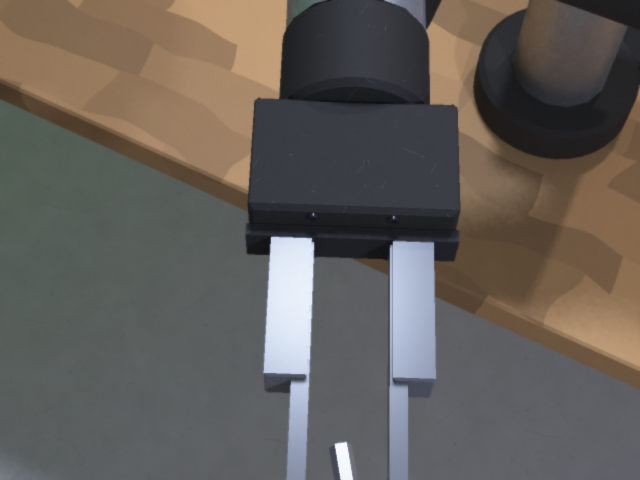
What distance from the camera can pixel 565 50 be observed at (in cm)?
78.8

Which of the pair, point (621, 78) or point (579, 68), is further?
point (621, 78)

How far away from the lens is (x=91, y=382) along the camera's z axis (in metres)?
1.44

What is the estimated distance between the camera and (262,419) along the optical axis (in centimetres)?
142.3

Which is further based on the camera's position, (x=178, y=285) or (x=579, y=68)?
(x=178, y=285)

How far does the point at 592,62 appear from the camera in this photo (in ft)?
2.62

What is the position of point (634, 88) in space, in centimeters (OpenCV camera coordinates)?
(21.8, -10.5, 85.2)

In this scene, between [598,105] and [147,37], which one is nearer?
[598,105]

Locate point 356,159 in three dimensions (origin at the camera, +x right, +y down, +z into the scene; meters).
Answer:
(0.016, -0.034, 0.524)

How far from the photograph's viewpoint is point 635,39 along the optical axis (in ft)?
2.95

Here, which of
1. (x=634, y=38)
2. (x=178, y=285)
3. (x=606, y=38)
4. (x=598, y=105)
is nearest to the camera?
(x=606, y=38)

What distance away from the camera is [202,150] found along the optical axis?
86.2 centimetres

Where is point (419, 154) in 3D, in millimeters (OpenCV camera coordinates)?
(43, -37, 526)

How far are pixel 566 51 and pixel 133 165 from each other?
88.0 cm

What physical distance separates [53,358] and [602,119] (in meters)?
0.83

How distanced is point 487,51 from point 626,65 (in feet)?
0.32

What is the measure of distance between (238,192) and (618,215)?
0.26m

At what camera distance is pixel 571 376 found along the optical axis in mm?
1456

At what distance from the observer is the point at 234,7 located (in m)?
0.92

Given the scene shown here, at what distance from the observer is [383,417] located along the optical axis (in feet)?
4.68

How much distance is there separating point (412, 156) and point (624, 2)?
0.839 ft

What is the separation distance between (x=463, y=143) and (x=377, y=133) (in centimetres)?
34.8

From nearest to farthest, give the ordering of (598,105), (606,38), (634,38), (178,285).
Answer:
(606,38), (598,105), (634,38), (178,285)
